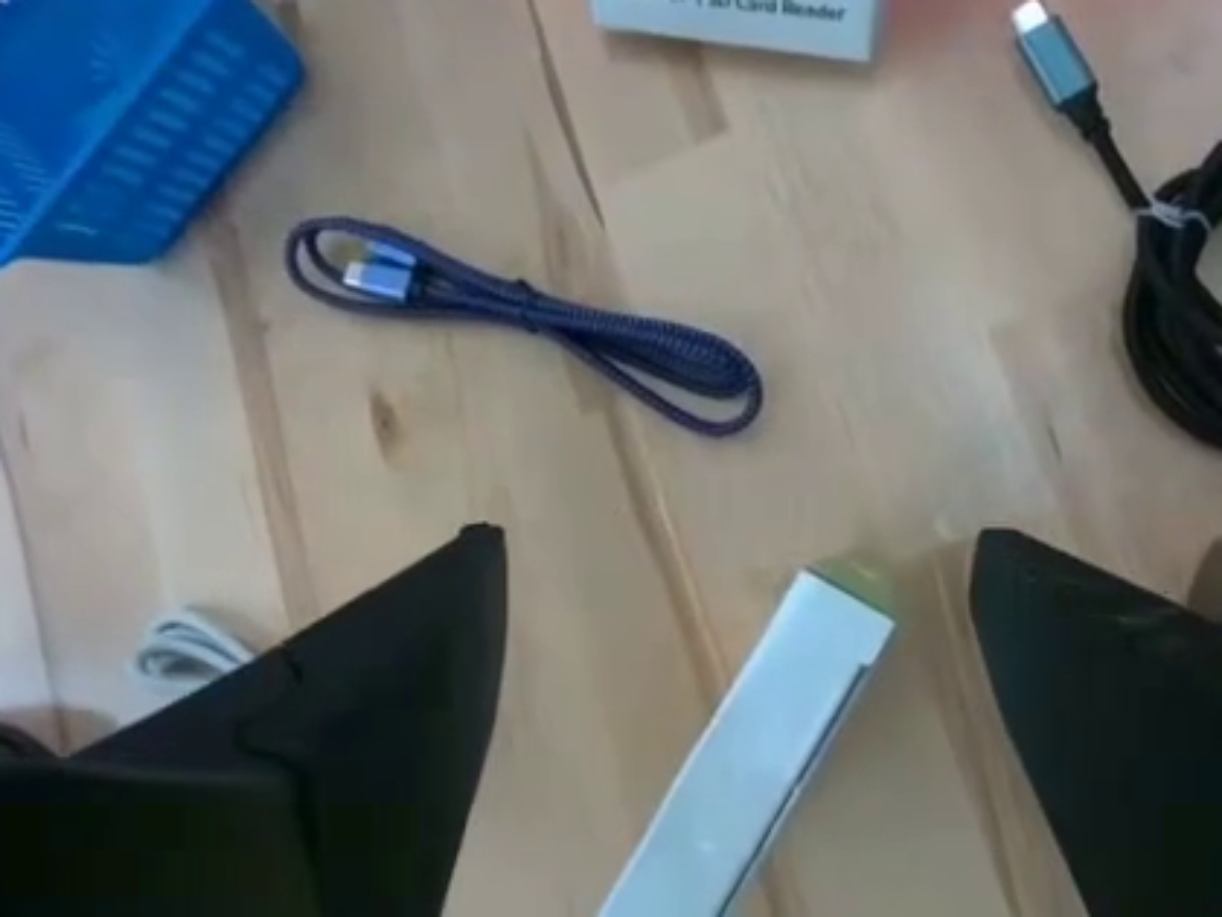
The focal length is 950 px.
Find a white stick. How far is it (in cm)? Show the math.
Pixel: (757, 740)
Edges: (706, 728), (804, 785)
Span in the image = sqrt((804 - 706)^2 + (785 - 728)^2) = 113 px
Physical span: about 1.5 cm
Distance from the camera = focal length * physical span / span in the image = 950 * 1.5 / 113 = 12.6 cm
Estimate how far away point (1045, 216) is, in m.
0.24
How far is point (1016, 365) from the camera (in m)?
0.24
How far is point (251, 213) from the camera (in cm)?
31.2
